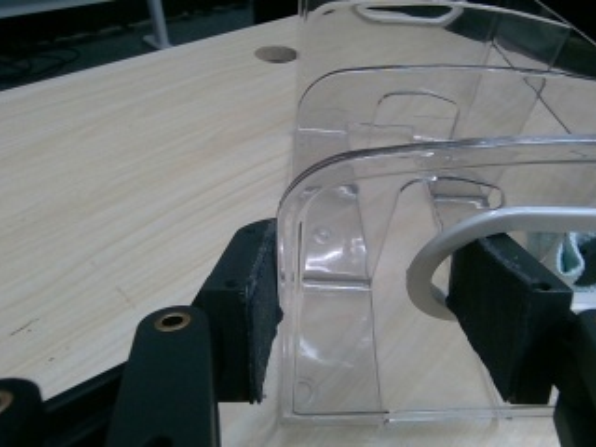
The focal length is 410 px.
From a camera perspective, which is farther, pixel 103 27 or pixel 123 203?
pixel 103 27

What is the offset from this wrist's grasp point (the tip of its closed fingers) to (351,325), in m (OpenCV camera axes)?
(0.009, 0.046, 0.100)

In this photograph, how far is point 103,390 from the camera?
66 mm

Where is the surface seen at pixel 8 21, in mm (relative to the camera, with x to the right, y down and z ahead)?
(-1324, -930, 1968)

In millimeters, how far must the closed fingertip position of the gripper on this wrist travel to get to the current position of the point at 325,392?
105

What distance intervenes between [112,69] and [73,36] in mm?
2114

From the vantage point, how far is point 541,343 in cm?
6.8

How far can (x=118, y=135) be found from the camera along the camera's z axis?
0.34 meters

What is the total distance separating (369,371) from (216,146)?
0.701 ft

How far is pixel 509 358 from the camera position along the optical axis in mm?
72

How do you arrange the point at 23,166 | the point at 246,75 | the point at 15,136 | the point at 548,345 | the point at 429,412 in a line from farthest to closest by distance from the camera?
the point at 246,75
the point at 15,136
the point at 23,166
the point at 429,412
the point at 548,345

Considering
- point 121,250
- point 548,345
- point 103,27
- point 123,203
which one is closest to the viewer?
point 548,345

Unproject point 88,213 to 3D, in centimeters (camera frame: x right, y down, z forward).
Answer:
(-13.4, -0.7, 27.2)

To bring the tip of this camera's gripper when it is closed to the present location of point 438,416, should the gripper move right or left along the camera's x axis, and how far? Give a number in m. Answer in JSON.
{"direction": "right", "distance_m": 0.045}

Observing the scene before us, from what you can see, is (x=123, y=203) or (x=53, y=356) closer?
(x=53, y=356)

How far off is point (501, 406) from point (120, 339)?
18.8 centimetres

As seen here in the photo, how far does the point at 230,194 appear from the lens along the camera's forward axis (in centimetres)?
28.7

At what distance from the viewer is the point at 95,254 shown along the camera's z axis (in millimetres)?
247

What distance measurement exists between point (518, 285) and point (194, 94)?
37.2 cm

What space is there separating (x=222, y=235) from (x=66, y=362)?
104 millimetres

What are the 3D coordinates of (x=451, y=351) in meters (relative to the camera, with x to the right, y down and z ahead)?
(0.080, 0.066, 0.204)

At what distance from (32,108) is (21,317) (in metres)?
0.22

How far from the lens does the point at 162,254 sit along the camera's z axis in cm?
24.8

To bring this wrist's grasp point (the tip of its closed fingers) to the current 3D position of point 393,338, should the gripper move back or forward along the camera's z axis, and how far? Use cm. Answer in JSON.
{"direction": "forward", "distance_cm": 9.6}

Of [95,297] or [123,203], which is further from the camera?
[123,203]

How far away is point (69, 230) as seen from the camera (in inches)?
10.28

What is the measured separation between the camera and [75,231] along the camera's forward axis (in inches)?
10.25
